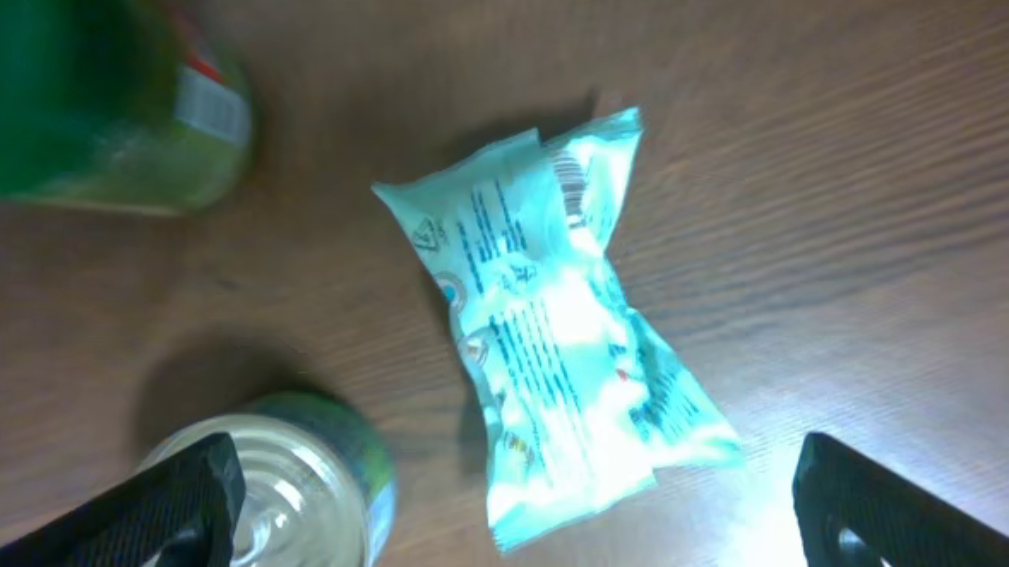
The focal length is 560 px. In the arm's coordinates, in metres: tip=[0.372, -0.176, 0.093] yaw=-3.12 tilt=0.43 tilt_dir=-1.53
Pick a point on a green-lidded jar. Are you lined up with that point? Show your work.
Green-lidded jar: pixel (117, 112)
Where the gripper would land: (523, 377)
Gap right in the image ~ -0.098 m
Gap up in the image ~ 0.069 m
Image right, in the arm's axes = (cos(yaw), sin(yaw)) = (cos(-3.12), sin(-3.12)) = (-1.000, -0.022)
Image up, in the arm's axes = (-sin(yaw), cos(yaw)) = (0.022, -1.000)
Move = gap right * image right + gap up * image up = -0.098 * (-1.000, -0.022) + 0.069 * (0.022, -1.000) = (0.100, -0.067) m
New position = tip + move = (0.372, -0.176) + (0.100, -0.067) = (0.472, -0.243) m
Length of the move = sqrt(0.100**2 + (-0.067)**2) = 0.120 m
Lined up (within 0.02 m)? 0.120 >= 0.02, so no
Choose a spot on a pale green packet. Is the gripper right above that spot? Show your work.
Pale green packet: pixel (600, 411)
Where the gripper would land: (523, 377)
Gap right in the image ~ 0.023 m
Gap up in the image ~ -0.010 m
Image right, in the arm's axes = (cos(yaw), sin(yaw)) = (cos(-3.12), sin(-3.12)) = (-1.000, -0.022)
Image up, in the arm's axes = (-sin(yaw), cos(yaw)) = (0.022, -1.000)
Move = gap right * image right + gap up * image up = 0.023 * (-1.000, -0.022) + (-0.010) * (0.022, -1.000) = (-0.023, 0.009) m
New position = tip + move = (0.372, -0.176) + (-0.023, 0.009) = (0.349, -0.167) m
Length of the move = sqrt((-0.023)**2 + 0.009**2) = 0.025 m
Lined up (within 0.02 m)? 0.025 >= 0.02, so no
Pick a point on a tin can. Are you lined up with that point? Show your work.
Tin can: pixel (314, 523)
Where the gripper would land: (523, 377)
Gap right in the image ~ -0.063 m
Gap up in the image ~ -0.046 m
Image right, in the arm's axes = (cos(yaw), sin(yaw)) = (cos(-3.12), sin(-3.12)) = (-1.000, -0.022)
Image up, in the arm's axes = (-sin(yaw), cos(yaw)) = (0.022, -1.000)
Move = gap right * image right + gap up * image up = -0.063 * (-1.000, -0.022) + (-0.046) * (0.022, -1.000) = (0.062, 0.047) m
New position = tip + move = (0.372, -0.176) + (0.062, 0.047) = (0.434, -0.129) m
Length of the move = sqrt(0.062**2 + 0.047**2) = 0.078 m
Lined up (within 0.02 m)? 0.078 >= 0.02, so no
